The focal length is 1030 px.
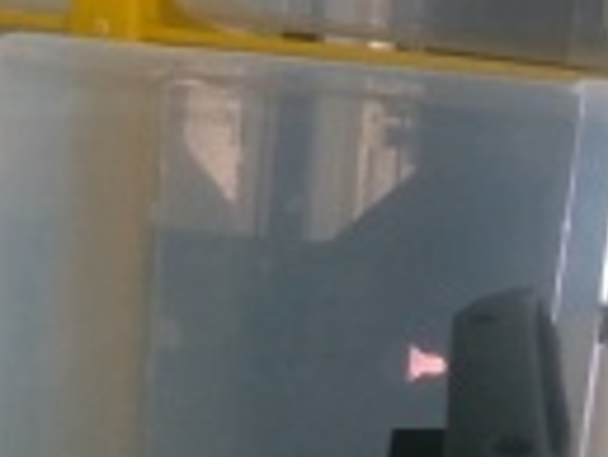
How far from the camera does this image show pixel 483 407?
89 mm

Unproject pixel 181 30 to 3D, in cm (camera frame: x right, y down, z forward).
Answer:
(-1.9, -3.3, 18.2)

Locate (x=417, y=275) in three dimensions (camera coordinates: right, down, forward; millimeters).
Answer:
(16, 6, 139)

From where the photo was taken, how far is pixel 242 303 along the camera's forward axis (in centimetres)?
14.6

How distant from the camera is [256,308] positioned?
14.6cm

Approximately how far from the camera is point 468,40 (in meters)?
0.171

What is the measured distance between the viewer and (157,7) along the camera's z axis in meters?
0.183

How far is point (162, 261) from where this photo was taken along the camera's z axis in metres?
0.147

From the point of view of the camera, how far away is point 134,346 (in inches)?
5.91

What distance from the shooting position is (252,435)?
5.91 inches

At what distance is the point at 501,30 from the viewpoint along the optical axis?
0.555 feet

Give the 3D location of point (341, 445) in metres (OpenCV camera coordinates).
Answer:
(0.006, 0.031, 0.147)
